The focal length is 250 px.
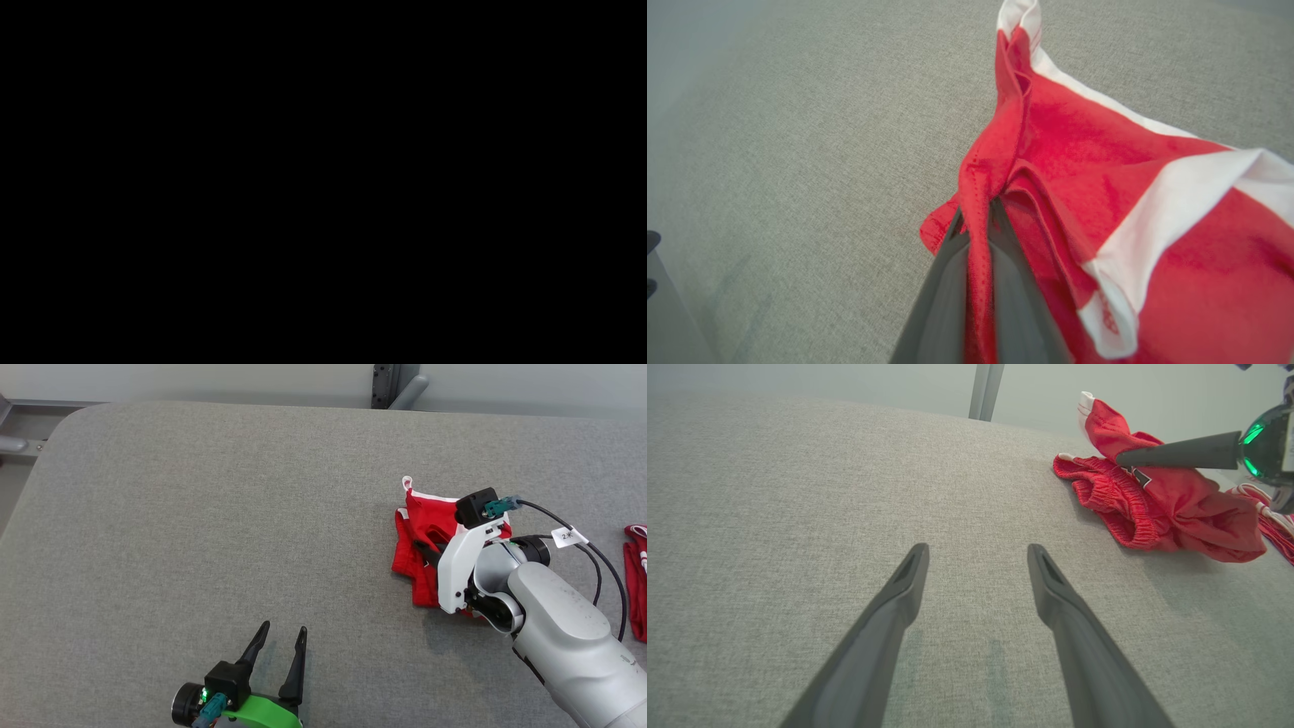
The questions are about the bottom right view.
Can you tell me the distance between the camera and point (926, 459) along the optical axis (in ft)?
0.845

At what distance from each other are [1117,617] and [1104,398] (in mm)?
750

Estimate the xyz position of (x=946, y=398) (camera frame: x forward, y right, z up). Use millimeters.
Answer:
(647, -66, 365)

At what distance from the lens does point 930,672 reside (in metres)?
0.131

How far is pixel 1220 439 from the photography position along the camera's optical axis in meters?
0.154

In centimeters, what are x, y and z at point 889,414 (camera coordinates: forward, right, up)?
(34.0, -11.4, 17.0)

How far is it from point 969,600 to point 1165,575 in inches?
7.05

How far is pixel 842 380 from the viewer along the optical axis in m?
0.589

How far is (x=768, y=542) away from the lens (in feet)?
0.518

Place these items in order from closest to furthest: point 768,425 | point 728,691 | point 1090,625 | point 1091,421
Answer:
point 1090,625 → point 728,691 → point 1091,421 → point 768,425

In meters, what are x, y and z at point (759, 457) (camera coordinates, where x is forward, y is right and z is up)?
(0.213, -0.191, 0.071)

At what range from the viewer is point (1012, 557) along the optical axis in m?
0.189

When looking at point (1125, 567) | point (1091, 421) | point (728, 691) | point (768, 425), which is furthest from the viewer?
point (768, 425)

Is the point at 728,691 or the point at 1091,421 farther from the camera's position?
the point at 1091,421

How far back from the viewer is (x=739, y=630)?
0.403 feet

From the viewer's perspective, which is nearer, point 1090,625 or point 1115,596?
point 1090,625

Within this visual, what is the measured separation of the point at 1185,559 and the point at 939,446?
0.917 ft

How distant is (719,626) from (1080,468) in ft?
1.012

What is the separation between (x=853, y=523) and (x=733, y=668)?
104 mm

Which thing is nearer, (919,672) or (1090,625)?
(1090,625)

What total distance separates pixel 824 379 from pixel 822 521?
60.3 centimetres

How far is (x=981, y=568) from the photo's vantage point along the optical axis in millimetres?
176

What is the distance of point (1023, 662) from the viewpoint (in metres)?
0.143
